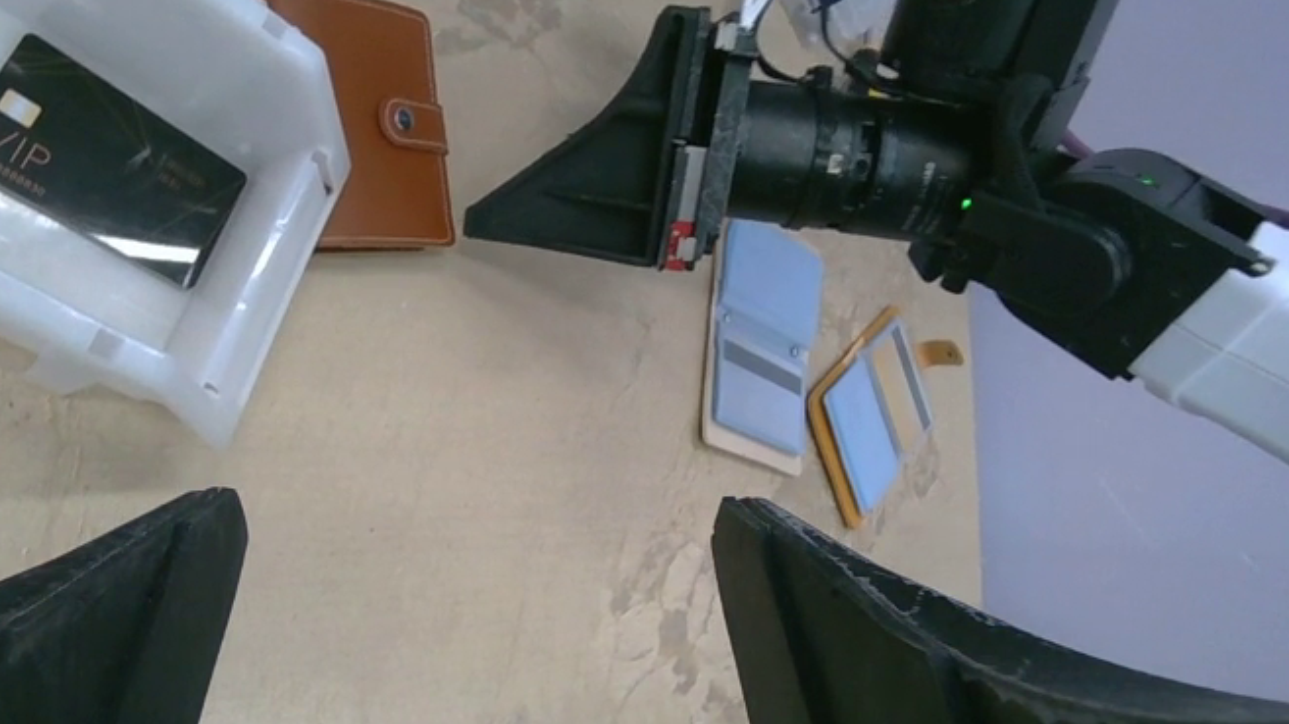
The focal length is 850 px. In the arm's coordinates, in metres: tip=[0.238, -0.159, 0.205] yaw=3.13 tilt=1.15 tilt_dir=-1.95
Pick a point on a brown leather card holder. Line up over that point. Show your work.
Brown leather card holder: pixel (371, 34)
Where the gripper would land: (144, 517)
Offset right in the image ≈ 0.065 m
Offset up in the image ≈ 0.198 m
Image right, in the arm's axes = (cos(yaw), sin(yaw)) = (cos(3.13), sin(3.13)) = (-1.000, 0.012)
Image up, in the arm's axes = (-sin(yaw), cos(yaw)) = (-0.012, -1.000)
Move = offset right · image right + offset up · image up = 0.065 · (-1.000, 0.012) + 0.198 · (-0.012, -1.000) = (-0.067, -0.197) m
Goal = tip + move = (0.238, -0.159) + (-0.067, -0.197) = (0.171, -0.356) m
Distance to move = √((-0.067)² + (-0.197)²) = 0.208 m
Lined up already (within 0.02 m)? 0.208 ≥ 0.02, so no
